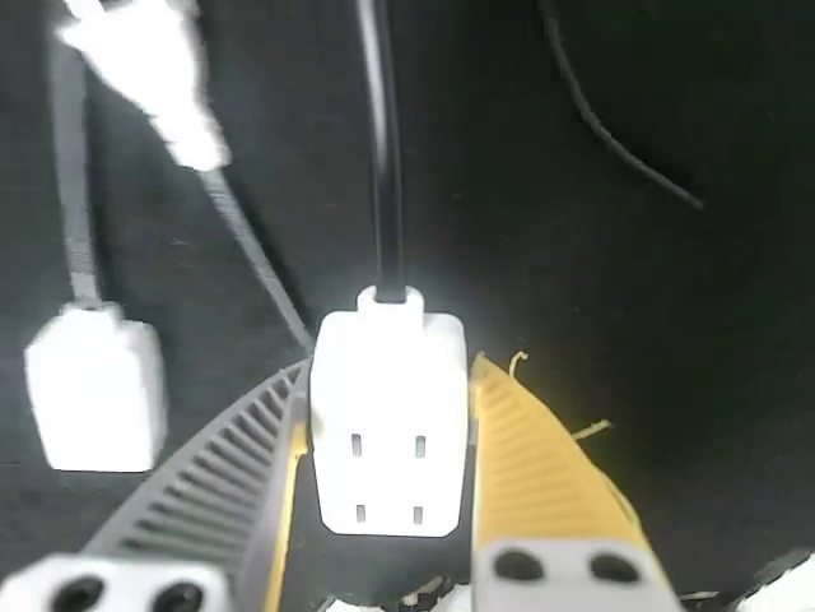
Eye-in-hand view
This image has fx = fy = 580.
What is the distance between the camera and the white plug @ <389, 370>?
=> 0.117 metres
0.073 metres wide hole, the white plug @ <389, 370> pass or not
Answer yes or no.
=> yes
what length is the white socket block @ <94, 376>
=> 0.053 metres
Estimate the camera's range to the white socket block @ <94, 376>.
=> 0.167 metres
